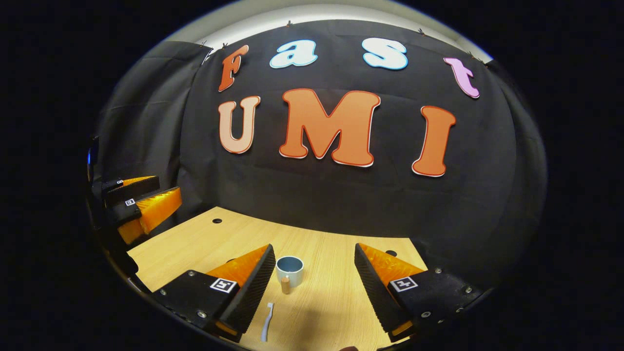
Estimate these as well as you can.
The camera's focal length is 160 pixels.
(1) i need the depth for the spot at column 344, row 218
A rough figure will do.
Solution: 27 inches.
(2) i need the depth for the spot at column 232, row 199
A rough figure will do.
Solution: 32 inches.
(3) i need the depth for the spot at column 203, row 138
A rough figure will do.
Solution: 30 inches.
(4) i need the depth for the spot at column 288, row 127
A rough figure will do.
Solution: 24 inches.
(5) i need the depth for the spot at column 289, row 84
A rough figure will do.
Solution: 23 inches.
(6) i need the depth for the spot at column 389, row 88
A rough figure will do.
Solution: 19 inches.
